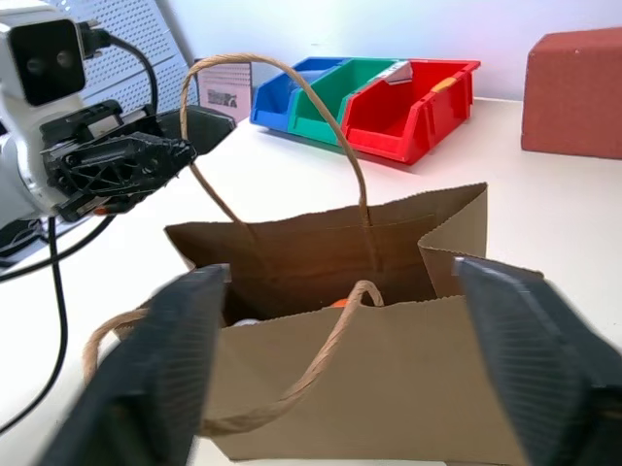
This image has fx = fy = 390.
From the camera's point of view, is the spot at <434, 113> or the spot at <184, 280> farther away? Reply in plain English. The spot at <434, 113> is deeper.
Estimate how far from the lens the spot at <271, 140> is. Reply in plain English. It's 71.0 centimetres away.
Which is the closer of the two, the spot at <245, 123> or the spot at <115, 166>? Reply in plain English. The spot at <115, 166> is closest.
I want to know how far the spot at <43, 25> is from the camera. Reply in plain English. Estimated at 18.8 centimetres.
